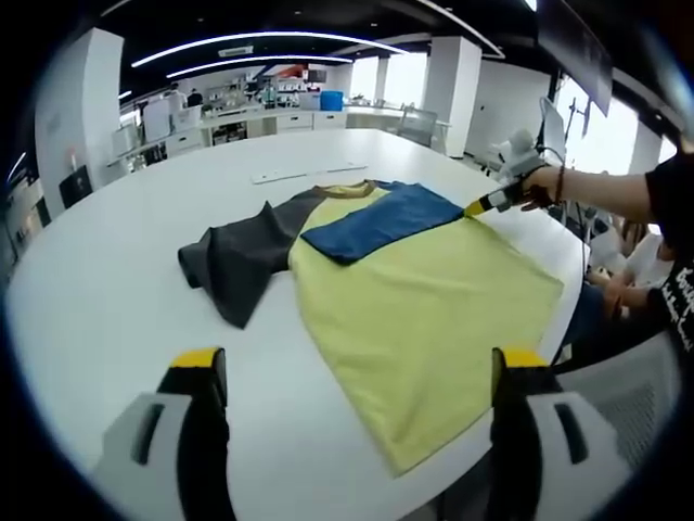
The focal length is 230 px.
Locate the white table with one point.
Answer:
(130, 239)

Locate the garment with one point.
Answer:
(423, 315)

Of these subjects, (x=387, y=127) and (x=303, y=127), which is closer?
(x=303, y=127)

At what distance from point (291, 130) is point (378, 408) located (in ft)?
8.235

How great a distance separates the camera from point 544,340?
20.0 cm

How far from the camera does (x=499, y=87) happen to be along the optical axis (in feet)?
9.825

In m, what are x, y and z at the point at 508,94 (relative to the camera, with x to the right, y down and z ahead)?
(2.998, -3.180, 2.936)

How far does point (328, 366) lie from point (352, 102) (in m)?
5.511

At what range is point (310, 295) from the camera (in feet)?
0.770

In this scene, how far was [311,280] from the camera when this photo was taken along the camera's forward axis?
9.89 inches

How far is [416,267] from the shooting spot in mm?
286

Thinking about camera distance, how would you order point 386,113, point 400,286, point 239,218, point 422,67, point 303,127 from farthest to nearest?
point 422,67 > point 386,113 > point 303,127 > point 239,218 > point 400,286

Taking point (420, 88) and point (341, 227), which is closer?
point (341, 227)

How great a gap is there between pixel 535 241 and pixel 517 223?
7.0 cm

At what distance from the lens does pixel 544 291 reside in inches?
10.49

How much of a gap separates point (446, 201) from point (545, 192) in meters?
0.208

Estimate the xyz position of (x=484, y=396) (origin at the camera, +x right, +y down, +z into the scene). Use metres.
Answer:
(0.117, 0.129, 0.156)

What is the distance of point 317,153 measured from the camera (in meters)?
0.668

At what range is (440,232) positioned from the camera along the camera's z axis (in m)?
0.356
